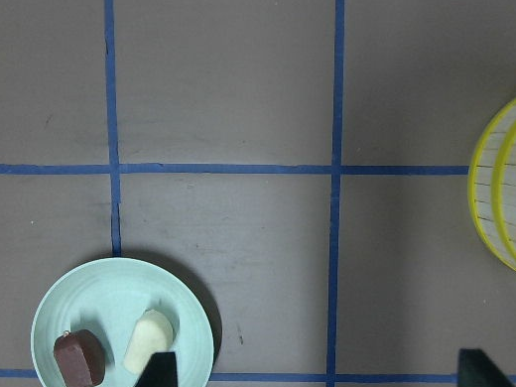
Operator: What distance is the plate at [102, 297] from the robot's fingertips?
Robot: 16.2 in
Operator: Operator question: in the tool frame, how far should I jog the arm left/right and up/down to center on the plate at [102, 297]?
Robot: 8.2 in to the left / 3.6 in down
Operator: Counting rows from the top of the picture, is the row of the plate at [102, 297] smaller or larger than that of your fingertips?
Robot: smaller
